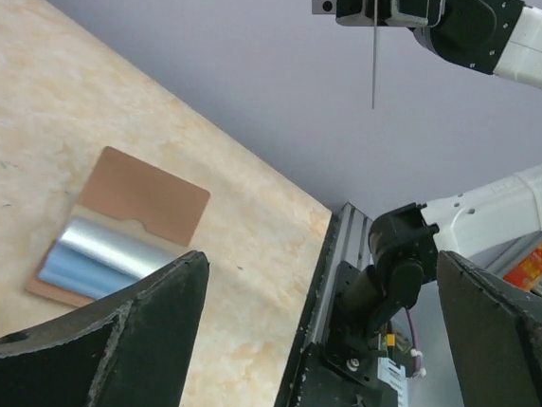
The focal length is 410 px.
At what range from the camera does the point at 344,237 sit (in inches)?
25.98

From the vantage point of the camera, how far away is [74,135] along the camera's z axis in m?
0.474

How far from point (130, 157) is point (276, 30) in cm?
40.9

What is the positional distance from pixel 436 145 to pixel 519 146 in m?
0.140

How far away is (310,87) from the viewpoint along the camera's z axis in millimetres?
711

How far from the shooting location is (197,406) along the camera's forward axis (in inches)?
12.13

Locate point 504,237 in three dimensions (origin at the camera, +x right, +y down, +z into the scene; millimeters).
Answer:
(239, 35, 392)

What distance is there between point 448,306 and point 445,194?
0.652 metres

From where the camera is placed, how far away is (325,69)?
692mm

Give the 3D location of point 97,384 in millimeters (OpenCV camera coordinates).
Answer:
(-32, 34, 81)

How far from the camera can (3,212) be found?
347 millimetres

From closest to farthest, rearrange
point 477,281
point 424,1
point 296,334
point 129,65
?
point 477,281
point 424,1
point 296,334
point 129,65

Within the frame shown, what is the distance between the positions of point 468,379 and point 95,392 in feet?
0.310

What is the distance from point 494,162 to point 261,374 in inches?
21.82

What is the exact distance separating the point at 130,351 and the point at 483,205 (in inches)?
15.37

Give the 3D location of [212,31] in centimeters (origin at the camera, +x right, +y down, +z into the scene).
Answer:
(-9.7, -29.4, 71.8)

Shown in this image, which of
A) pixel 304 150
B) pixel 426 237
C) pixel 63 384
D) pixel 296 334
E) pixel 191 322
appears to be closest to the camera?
pixel 63 384

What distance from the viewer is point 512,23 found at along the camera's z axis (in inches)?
11.62

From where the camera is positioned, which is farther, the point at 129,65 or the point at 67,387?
the point at 129,65

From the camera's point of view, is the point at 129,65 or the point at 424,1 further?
the point at 129,65

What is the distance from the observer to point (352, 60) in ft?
2.215

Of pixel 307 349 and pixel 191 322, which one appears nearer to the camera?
pixel 191 322

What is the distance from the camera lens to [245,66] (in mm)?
725
